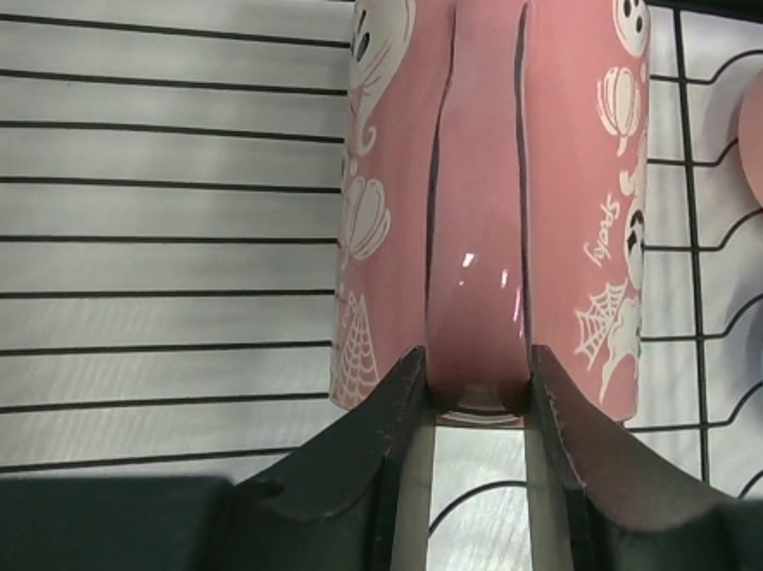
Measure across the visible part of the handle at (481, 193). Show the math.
Physical size ≈ 2.0 cm
Edge pixels: (430, 193), (525, 193)
Size in the image = 525 − 430 = 95 px
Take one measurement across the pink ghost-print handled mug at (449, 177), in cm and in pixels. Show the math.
Physical size ≈ 7.6 cm
Edge pixels: (345, 173), (643, 187)
Size in the image = √((643 − 345)² + (187 − 173)²) = 298 px
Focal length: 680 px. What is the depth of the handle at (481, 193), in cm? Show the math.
Distance = focal length × physical size / size in the image = 680 × 2.0 / 95 = 14.3 cm
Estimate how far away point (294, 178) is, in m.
0.231
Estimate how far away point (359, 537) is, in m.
0.064
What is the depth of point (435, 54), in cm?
15.5
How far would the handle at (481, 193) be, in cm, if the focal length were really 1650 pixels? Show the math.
Distance = focal length × physical size / size in the image = 1650 × 2.0 / 95 = 34.7 cm
